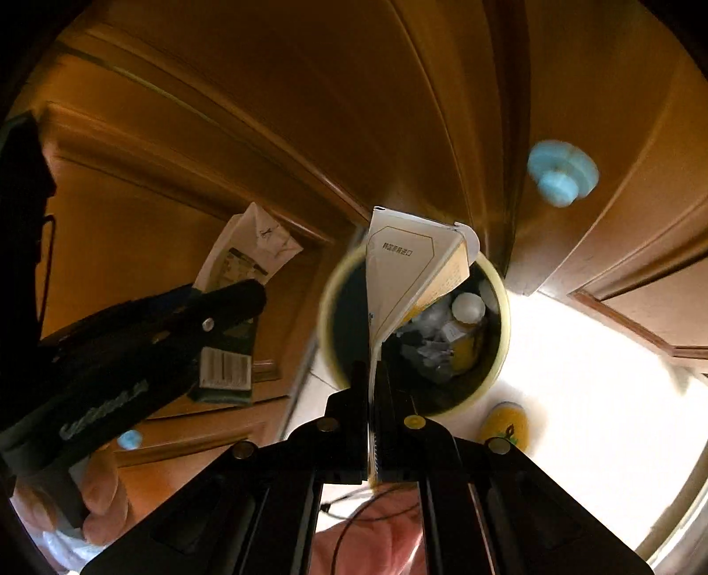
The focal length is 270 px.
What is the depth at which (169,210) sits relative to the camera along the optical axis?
0.789 feet

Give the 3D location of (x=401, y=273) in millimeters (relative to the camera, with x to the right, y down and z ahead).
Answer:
(16, -12, 110)

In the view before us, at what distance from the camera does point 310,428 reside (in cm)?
7.8

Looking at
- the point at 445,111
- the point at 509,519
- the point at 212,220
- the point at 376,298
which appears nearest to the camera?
the point at 509,519

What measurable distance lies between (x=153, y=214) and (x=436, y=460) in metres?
0.328

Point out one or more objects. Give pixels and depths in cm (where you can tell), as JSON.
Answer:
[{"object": "flattened white box", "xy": [398, 274], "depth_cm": 11.1}, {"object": "carton", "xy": [239, 274]}, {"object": "bright white floor", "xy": [575, 376]}]

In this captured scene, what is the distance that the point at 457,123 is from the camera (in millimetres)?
165

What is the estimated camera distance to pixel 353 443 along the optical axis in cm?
7.5

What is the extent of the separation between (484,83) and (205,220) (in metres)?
0.317

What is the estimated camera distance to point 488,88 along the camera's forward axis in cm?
11.5

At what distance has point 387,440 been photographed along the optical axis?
7.6 cm

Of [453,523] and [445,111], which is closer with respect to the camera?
[453,523]

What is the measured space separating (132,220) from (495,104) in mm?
340

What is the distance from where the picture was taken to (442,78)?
0.124 meters

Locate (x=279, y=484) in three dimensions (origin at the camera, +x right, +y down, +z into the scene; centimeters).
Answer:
(-2.0, 4.3, 5.3)

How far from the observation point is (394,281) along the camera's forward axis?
0.363 feet

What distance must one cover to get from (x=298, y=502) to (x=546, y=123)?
0.692ft

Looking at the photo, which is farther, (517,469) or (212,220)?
(212,220)
